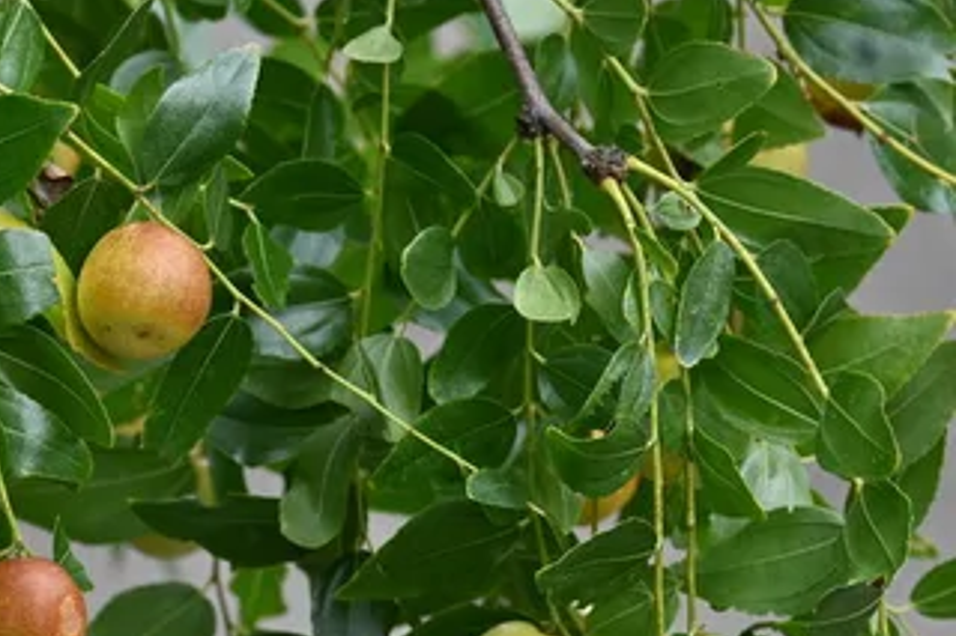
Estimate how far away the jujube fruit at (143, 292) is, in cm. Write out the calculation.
Edges: (143, 220), (143, 363)
Real size: about 3.0 cm
Size in pixels = 363 - 220 = 143 px
Focal length: about 6680 px
Distance = focal length * real size / size in pixels = 6680 * 3.0 / 143 = 140.1 cm
